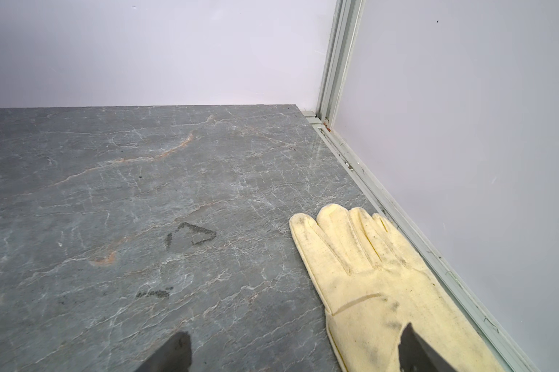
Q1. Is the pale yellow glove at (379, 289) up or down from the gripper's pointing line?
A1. down

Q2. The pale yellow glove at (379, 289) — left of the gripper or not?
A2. nope

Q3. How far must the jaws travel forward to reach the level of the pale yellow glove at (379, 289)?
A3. 11.7 centimeters

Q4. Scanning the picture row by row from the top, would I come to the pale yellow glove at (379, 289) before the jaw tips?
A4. yep

